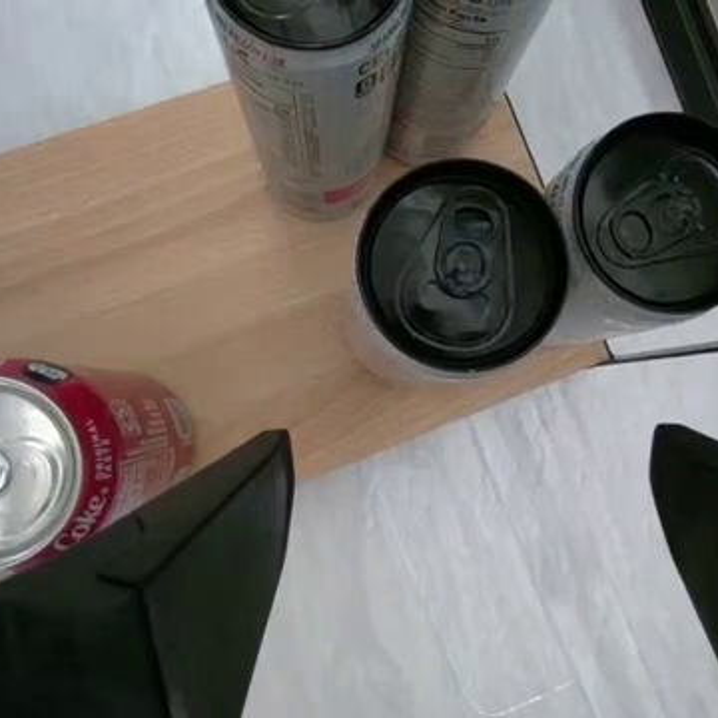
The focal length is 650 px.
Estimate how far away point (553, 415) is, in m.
0.364
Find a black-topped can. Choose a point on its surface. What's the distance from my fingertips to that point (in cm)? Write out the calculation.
Where the fingertips would meet: at (474, 469), depth ≈ 10.9 cm
Black-topped can: at (461, 270), depth ≈ 15.9 cm
Forward = object depth - fingertip depth = 15.9 - 10.9 = 5.0 cm
Right of the fingertips ≈ 0.2 cm
Down from the fingertips ≈ -4.1 cm
Distance = sqrt(forward^2 + right^2 + down^2) = sqrt(5.0^2 + 0.2^2 + (-4.1)^2) = 6.5 cm
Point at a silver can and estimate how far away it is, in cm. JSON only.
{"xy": [310, 50], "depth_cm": 16.8}
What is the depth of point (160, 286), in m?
0.302
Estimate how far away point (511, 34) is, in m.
0.216
